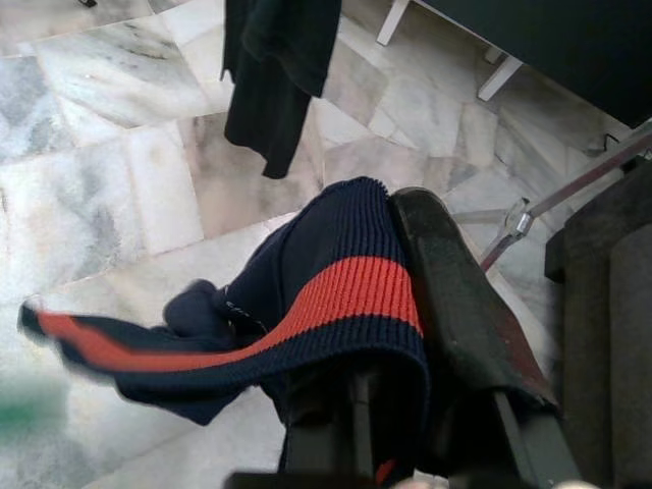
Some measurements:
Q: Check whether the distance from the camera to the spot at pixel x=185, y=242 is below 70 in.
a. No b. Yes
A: b
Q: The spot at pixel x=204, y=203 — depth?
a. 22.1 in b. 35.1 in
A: b
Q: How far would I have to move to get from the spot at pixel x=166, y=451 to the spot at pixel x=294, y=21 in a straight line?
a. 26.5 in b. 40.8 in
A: a
